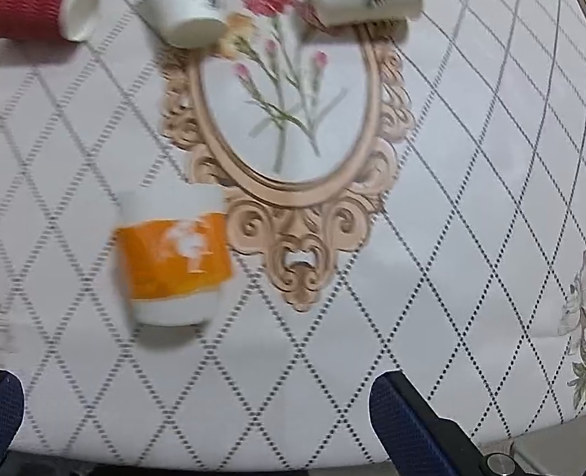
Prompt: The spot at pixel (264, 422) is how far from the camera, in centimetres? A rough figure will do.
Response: 30 centimetres

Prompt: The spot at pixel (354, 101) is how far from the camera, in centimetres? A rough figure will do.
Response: 34 centimetres

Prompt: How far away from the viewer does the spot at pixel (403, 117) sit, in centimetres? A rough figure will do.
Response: 34 centimetres

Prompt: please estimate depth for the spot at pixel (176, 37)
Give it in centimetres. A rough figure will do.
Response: 31 centimetres

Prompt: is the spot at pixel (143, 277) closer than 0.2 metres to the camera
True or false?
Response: false

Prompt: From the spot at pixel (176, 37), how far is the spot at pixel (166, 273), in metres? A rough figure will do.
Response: 0.20 metres

